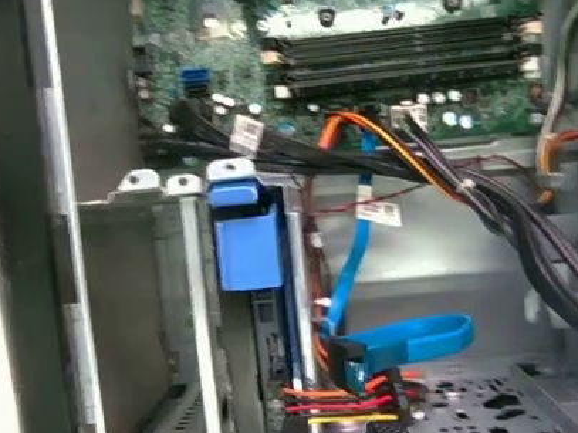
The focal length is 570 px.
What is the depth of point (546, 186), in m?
0.315
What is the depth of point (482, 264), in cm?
36.0
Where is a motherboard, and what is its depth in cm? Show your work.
Location: (290, 3)
Edges: (131, 12), (538, 12)
Apparent size = 538 − 131 = 407 px
Real size ≈ 24.5 cm
Depth = focal length × real size ÷ apparent size = 570 × 24.5 ÷ 407 = 34.3 cm
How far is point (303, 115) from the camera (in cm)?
34.1
